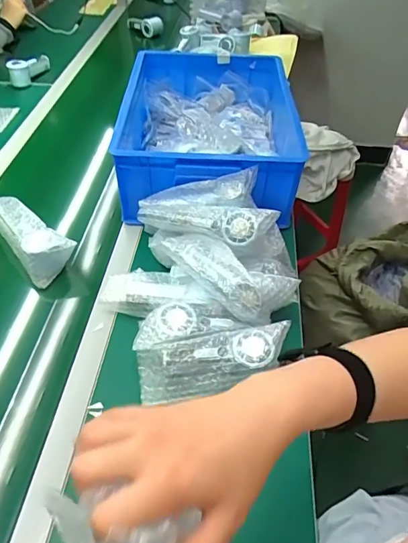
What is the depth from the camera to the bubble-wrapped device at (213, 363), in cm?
57.9
